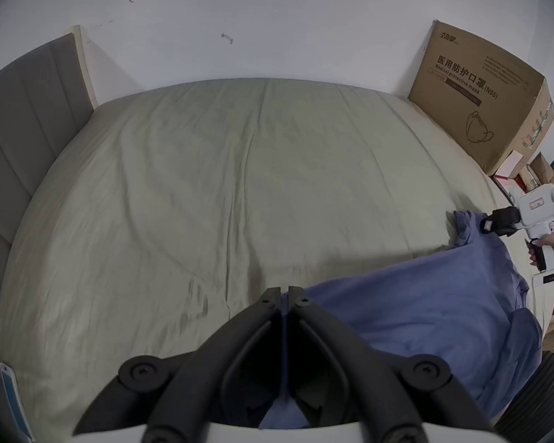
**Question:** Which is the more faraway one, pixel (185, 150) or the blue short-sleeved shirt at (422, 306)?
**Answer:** Pixel (185, 150)

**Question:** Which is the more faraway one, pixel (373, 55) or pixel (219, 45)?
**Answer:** Pixel (373, 55)

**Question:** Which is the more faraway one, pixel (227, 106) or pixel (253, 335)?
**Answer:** Pixel (227, 106)

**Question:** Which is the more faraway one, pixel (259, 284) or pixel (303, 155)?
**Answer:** Pixel (303, 155)

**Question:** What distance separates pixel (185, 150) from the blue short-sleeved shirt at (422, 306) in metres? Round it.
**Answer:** 0.45 m

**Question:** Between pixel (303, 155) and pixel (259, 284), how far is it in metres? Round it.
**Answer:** 0.26 m

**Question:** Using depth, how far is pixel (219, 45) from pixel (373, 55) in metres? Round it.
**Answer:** 0.65 m

